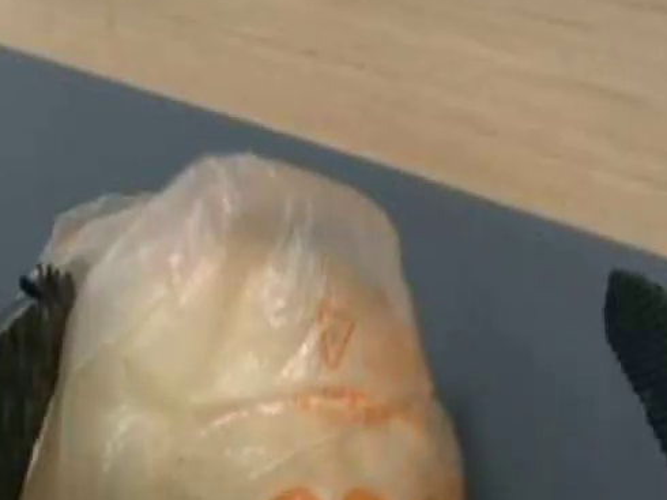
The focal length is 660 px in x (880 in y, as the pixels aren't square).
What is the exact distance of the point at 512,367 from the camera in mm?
173

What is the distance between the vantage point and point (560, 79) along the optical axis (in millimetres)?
262

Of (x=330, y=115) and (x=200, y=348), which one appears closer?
(x=200, y=348)

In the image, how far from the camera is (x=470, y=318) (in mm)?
182

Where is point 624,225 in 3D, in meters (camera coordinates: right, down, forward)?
(0.090, -0.006, 0.211)

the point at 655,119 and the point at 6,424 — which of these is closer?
the point at 6,424

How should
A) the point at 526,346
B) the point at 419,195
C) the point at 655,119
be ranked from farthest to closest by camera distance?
the point at 655,119, the point at 419,195, the point at 526,346

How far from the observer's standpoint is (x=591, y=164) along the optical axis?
0.754ft

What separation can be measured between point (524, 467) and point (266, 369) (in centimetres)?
8.1

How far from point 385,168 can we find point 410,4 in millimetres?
94

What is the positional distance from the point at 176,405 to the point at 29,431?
2.5cm

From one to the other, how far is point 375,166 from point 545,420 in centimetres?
8.4

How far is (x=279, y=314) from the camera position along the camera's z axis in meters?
0.10

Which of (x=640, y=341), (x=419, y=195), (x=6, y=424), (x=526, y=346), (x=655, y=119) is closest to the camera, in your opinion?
(x=6, y=424)

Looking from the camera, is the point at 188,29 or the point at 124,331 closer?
the point at 124,331

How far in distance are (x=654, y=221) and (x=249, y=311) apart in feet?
0.52

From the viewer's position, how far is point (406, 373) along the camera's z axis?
11.2 centimetres

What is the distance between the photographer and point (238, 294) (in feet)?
0.35

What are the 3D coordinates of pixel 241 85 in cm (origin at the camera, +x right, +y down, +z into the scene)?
(-3.4, -4.5, 24.5)

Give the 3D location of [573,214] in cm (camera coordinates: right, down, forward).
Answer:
(7.5, -0.8, 21.3)

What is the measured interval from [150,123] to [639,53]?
19.5 cm

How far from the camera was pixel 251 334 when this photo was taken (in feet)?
0.34

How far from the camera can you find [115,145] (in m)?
0.22
